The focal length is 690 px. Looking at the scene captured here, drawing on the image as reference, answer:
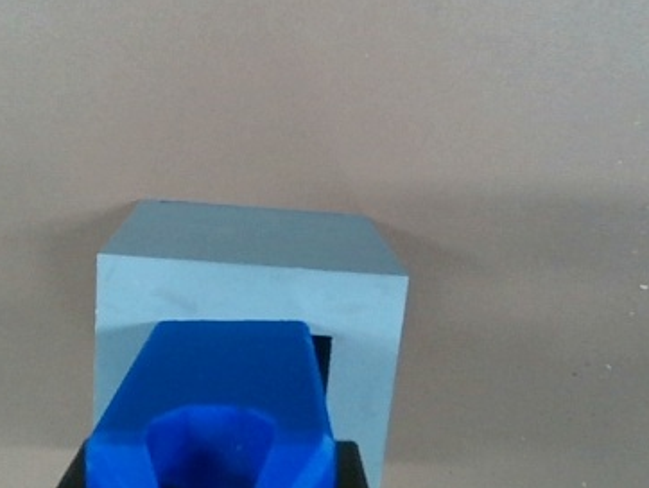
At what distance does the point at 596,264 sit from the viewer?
0.295 m

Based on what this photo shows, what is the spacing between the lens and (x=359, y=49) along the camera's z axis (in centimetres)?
26.2

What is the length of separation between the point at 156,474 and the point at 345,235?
12.9 cm

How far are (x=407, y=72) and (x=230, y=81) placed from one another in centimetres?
6.8

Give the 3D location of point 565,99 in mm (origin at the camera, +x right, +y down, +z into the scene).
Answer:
(94, -57, 276)

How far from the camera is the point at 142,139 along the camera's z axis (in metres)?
0.262

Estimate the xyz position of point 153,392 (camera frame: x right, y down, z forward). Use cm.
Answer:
(-3.7, 3.2, 14.8)

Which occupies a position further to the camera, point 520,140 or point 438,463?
point 438,463

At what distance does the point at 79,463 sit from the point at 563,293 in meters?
0.223

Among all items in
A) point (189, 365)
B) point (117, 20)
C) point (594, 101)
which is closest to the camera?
point (189, 365)

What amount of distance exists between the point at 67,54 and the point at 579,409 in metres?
0.260

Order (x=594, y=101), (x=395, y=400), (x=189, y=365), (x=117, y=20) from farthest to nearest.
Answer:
(x=395, y=400)
(x=594, y=101)
(x=117, y=20)
(x=189, y=365)

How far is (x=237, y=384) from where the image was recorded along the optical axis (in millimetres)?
156

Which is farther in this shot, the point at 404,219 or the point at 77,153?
the point at 404,219

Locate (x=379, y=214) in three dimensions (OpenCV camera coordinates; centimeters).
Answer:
(2.2, -1.2, 28.0)

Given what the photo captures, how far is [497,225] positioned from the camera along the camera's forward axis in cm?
28.6

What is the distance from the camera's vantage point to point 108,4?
24.8 centimetres

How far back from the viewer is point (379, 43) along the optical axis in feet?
0.861

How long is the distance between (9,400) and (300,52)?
188 mm

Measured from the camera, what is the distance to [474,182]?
28.1cm

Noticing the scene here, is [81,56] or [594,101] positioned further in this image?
[594,101]

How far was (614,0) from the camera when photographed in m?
0.268
